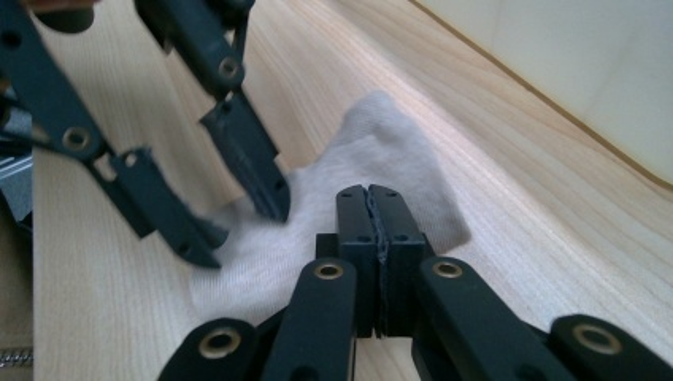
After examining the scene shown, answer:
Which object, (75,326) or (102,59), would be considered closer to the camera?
(75,326)

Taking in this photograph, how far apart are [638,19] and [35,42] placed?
0.17 metres

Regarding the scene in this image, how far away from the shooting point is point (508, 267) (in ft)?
0.39

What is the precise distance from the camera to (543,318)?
0.11 metres

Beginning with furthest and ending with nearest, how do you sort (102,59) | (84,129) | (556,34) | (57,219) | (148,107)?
(102,59)
(148,107)
(57,219)
(556,34)
(84,129)

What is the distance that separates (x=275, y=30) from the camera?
22.3 cm

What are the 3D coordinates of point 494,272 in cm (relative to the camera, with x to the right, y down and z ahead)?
(5.5, 2.9, 12.0)

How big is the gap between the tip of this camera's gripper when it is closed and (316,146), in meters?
0.06

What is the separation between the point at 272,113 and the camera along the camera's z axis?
0.587 ft

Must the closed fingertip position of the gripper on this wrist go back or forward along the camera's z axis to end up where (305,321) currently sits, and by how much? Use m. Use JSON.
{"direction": "back", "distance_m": 0.061}

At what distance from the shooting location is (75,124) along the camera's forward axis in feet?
0.27

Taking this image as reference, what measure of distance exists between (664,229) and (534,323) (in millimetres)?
60

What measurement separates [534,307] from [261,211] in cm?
9.3

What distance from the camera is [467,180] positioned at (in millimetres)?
142

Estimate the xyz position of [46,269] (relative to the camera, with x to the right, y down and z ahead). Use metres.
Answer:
(-0.121, 0.033, 0.144)

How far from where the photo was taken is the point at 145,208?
0.09 m

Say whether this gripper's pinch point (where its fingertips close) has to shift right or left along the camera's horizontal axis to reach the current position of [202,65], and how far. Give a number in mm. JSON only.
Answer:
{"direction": "left", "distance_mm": 48}

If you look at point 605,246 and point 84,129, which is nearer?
point 84,129

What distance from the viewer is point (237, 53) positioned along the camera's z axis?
0.10 metres

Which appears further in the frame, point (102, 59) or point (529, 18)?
point (102, 59)

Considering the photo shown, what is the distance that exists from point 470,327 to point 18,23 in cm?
11.7

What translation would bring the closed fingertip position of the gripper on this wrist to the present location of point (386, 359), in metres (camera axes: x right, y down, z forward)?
(0.007, 0.046, -0.005)

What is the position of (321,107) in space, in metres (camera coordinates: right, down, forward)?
(-0.007, -0.042, 0.177)

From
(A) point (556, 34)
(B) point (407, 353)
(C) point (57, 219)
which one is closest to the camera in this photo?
(B) point (407, 353)

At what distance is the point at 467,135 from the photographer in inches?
6.09

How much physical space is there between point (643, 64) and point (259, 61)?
0.18 metres

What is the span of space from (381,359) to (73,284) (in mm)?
124
